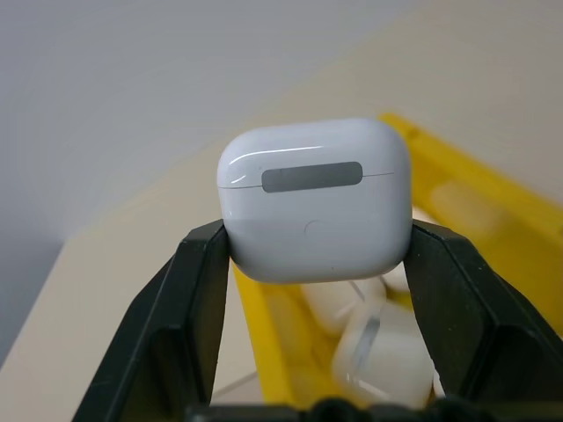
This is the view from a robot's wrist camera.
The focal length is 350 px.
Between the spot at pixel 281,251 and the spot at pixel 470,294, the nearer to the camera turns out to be the spot at pixel 470,294.
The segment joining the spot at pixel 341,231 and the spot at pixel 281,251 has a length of 1.6 centimeters.
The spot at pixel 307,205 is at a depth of 8.5 centimeters.
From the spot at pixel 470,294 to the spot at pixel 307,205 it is 3.9 centimeters.
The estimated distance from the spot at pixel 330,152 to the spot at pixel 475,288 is 4.2 centimeters.
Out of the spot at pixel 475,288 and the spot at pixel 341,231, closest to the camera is the spot at pixel 475,288.
